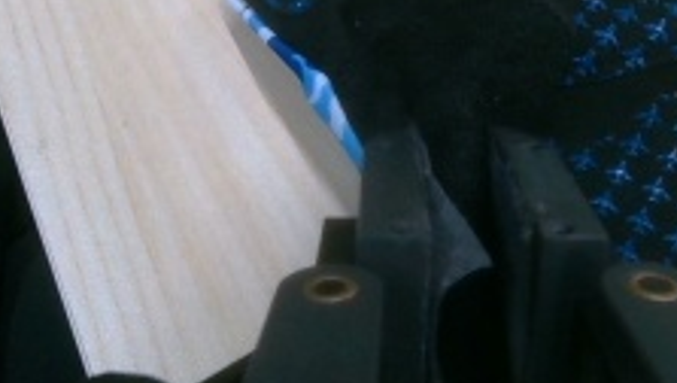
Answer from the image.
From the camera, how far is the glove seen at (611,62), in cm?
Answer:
10.5 centimetres
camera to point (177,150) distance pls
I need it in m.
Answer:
0.128 metres
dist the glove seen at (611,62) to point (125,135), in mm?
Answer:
90 millimetres
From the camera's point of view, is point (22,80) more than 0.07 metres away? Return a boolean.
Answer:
True
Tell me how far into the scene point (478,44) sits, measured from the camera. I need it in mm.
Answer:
97 millimetres
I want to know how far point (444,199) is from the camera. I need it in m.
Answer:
0.086 metres
